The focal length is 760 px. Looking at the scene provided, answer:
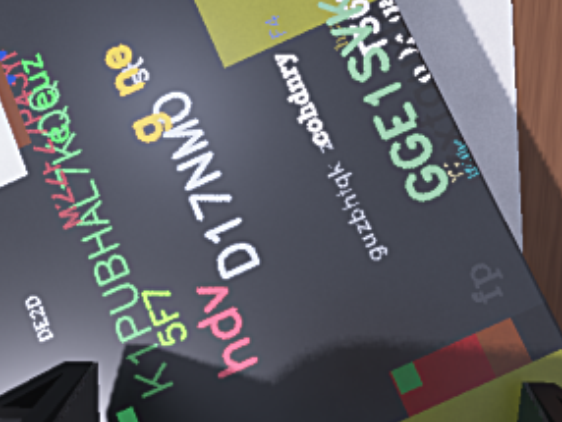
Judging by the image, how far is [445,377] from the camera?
0.139 meters

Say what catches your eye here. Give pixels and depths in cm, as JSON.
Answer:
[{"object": "box", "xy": [205, 226], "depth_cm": 15.0}]

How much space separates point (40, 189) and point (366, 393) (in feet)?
0.252

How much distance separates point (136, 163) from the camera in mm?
154

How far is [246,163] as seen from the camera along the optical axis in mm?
152

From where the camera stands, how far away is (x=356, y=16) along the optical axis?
0.155m

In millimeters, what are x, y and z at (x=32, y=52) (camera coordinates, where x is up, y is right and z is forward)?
(33, -52, 161)

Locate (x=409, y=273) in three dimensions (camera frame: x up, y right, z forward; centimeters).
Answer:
(-1.2, 2.5, 14.4)

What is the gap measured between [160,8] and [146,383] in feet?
0.253

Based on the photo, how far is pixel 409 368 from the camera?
141 mm

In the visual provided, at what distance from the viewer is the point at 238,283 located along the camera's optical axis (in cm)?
14.7

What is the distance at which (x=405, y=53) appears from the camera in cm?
15.2

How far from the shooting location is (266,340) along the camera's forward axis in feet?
0.474
